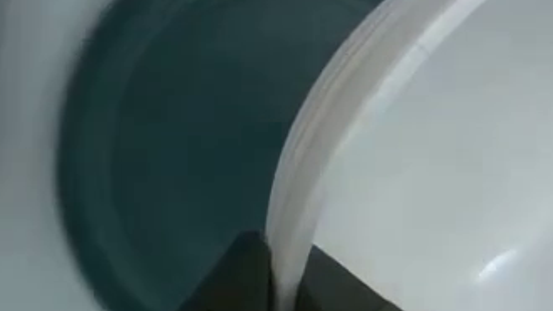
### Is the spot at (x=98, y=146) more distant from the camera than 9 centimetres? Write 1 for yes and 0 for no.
1

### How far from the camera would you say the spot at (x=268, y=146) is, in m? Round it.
From the viewpoint of this photo, the spot at (x=268, y=146) is 0.24 metres away.

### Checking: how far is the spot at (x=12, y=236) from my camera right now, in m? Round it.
The spot at (x=12, y=236) lies at roughly 0.21 metres from the camera.

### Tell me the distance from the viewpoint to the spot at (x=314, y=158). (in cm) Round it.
Looking through the camera, the spot at (x=314, y=158) is about 9 centimetres away.

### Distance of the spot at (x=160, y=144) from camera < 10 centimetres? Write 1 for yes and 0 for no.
0

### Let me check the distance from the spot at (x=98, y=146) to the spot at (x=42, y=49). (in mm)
The Euclidean distance from the spot at (x=98, y=146) to the spot at (x=42, y=49) measures 44 millimetres.

